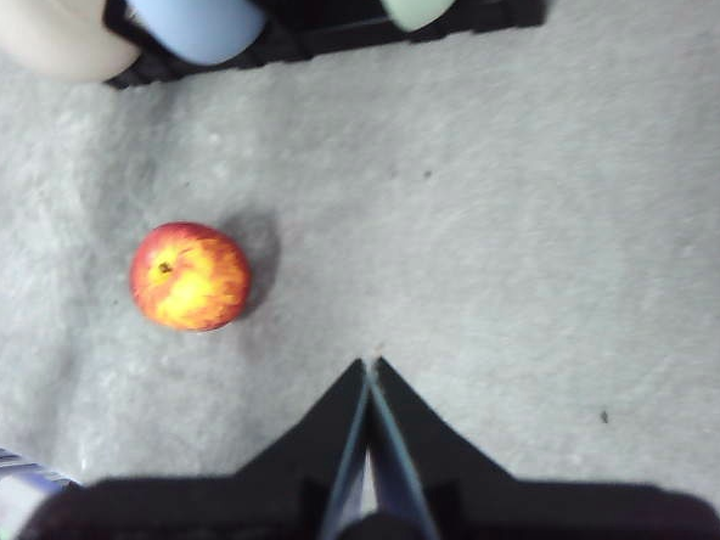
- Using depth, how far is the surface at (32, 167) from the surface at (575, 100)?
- 54.8 cm.
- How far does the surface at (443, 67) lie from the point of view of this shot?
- 33.7 cm.
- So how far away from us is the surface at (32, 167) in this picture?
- 58.7 cm.
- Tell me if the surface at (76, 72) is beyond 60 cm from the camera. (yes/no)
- No.
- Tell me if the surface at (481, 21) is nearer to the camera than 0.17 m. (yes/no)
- No.
